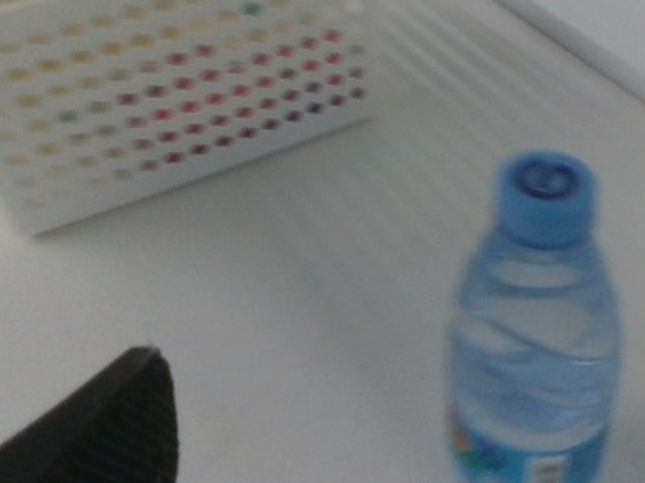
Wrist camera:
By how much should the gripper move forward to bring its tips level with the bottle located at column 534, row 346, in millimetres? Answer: Approx. 160 millimetres
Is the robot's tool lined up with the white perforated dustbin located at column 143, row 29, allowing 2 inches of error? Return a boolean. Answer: False
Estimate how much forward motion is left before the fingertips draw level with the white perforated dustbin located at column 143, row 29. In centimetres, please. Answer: Approx. 32.9 centimetres
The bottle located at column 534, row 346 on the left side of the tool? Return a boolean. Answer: False
